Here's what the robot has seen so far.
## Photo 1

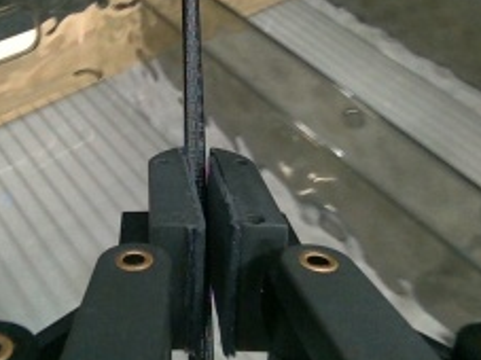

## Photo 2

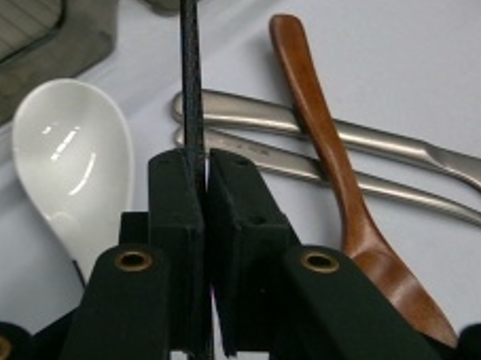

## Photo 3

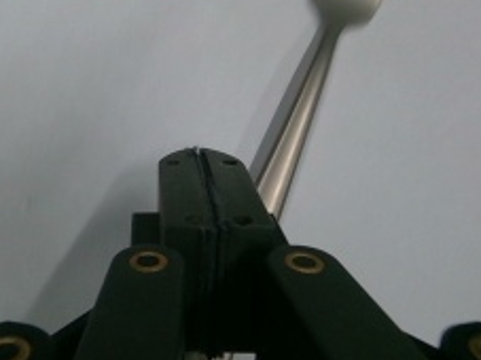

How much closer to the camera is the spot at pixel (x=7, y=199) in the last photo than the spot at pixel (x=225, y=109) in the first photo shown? 103 mm
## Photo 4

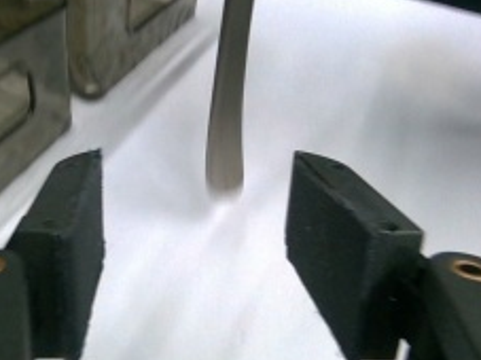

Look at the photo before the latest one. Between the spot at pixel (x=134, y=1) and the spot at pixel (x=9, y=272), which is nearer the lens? the spot at pixel (x=9, y=272)
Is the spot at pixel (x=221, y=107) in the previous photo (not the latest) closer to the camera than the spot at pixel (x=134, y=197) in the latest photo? yes
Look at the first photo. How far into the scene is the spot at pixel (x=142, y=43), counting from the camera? ~235 mm
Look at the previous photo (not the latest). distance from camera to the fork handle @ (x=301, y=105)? ~141 mm
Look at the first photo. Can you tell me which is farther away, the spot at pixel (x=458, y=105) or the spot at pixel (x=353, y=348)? the spot at pixel (x=458, y=105)
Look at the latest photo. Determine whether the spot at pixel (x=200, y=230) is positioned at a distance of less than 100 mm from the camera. no
